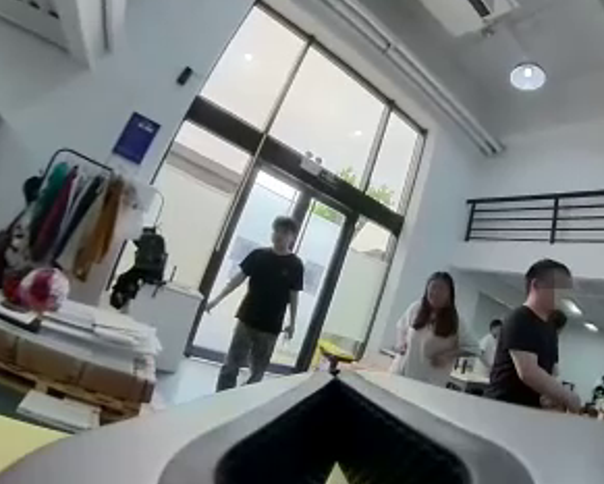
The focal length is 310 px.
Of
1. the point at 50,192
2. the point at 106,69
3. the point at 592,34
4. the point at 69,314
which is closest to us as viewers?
the point at 69,314

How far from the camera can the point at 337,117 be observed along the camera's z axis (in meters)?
4.20

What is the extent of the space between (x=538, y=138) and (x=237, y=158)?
488.9 cm

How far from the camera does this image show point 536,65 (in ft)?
10.69

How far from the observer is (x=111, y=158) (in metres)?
2.62

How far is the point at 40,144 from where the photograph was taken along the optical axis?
7.541 ft

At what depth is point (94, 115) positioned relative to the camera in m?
2.52

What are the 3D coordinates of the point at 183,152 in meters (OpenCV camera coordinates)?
(-1.294, -0.954, 3.250)

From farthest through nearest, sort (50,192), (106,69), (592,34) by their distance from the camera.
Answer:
(592,34) → (106,69) → (50,192)

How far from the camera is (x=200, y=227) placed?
11.043 feet

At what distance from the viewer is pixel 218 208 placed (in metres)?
3.47

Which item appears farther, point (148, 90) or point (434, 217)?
point (434, 217)

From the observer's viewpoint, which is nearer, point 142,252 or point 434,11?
point 142,252

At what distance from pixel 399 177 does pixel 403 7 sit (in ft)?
9.08

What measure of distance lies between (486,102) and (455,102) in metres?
1.58

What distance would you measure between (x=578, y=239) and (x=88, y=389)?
5418mm

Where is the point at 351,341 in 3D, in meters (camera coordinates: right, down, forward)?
(0.688, 1.413, 4.318)

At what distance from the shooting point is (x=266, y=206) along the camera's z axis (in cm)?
375.6

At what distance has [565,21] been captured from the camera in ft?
10.12

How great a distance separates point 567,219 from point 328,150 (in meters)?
3.59

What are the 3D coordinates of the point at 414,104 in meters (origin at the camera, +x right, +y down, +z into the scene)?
(1.763, -2.172, 4.515)

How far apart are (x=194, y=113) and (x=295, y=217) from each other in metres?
1.71

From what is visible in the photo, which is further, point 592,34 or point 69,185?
point 592,34
